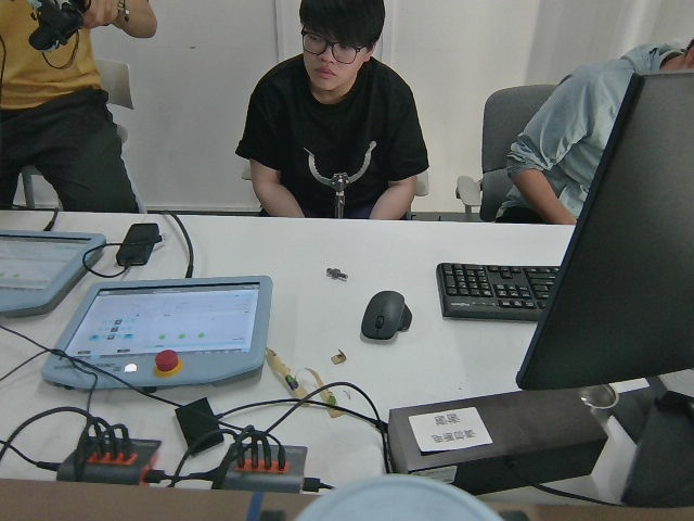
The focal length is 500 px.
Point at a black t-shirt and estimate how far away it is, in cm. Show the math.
Pixel: (287, 124)
Edge pixels: (238, 154), (416, 110)
Apparent span = √((416 − 238)² + (154 − 110)²) = 183 px
Actual span ≈ 52.0 cm
Distance from the camera = focal length × actual span / apparent span = 500 × 52.0 / 183 = 142.1 cm
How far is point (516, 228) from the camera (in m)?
1.045
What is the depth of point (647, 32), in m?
1.645
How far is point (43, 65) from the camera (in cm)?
131.3
